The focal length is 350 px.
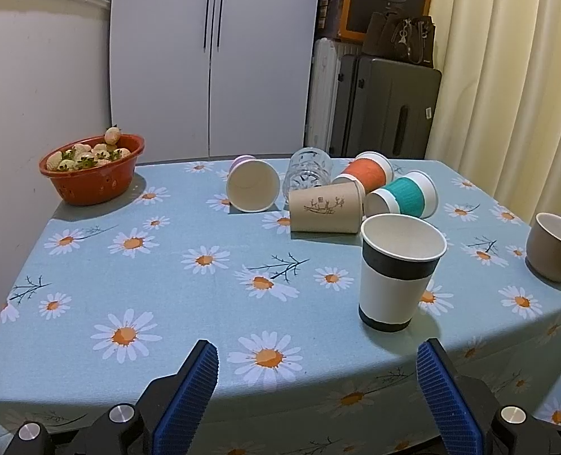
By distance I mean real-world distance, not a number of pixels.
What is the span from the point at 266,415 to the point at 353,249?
0.233 metres

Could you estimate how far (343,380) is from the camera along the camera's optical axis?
26.5cm

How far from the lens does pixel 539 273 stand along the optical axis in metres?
0.392

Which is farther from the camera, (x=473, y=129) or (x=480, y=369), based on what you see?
(x=473, y=129)

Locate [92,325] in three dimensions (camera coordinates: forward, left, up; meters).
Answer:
(0.291, 0.184, -0.089)

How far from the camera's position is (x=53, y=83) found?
915 millimetres

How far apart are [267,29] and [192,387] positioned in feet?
5.834

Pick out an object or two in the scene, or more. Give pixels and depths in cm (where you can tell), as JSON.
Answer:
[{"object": "brown paper cup", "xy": [326, 212], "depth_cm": 42.1}, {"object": "daisy tablecloth", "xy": [181, 286], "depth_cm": 34.9}, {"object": "pink cup", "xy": [254, 181], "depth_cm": 47.9}, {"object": "clear glass", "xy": [306, 170]}, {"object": "beige mug", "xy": [556, 245], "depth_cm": 34.7}, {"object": "black-banded white paper cup", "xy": [398, 275], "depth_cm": 26.4}]

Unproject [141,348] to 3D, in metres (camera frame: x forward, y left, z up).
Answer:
(0.275, 0.124, -0.103)

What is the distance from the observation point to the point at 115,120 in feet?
5.225

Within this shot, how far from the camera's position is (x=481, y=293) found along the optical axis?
355 millimetres

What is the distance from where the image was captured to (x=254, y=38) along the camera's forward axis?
1.550 meters

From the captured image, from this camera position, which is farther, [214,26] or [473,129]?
[214,26]

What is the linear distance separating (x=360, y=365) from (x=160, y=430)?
0.233m

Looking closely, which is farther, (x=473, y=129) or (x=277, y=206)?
(x=473, y=129)

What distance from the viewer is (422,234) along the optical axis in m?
0.295

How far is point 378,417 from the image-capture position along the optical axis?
0.320 metres

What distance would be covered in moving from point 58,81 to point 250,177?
3.247 ft
